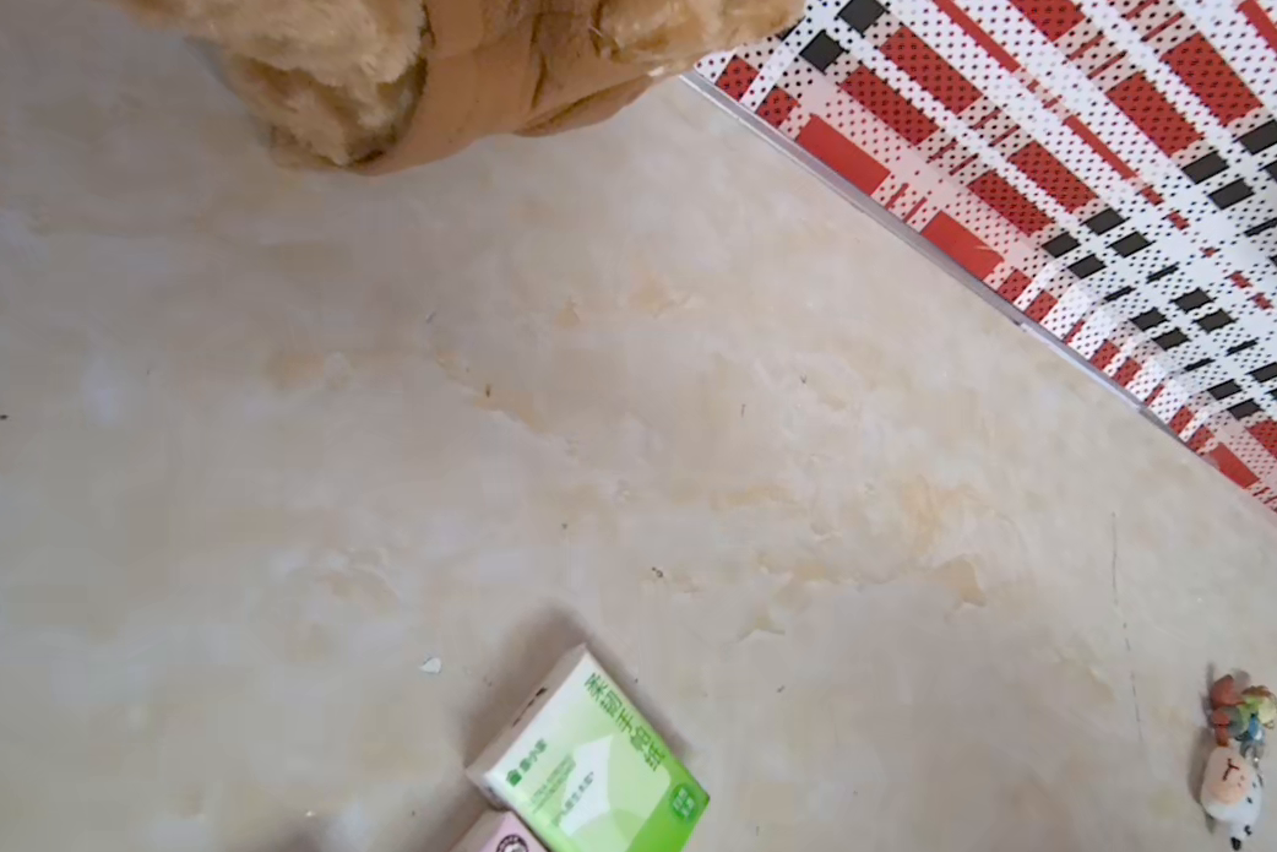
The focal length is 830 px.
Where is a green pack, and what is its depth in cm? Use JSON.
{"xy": [581, 768], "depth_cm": 28.2}
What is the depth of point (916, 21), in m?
0.47
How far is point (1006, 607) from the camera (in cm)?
49.0
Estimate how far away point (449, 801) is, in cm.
28.0
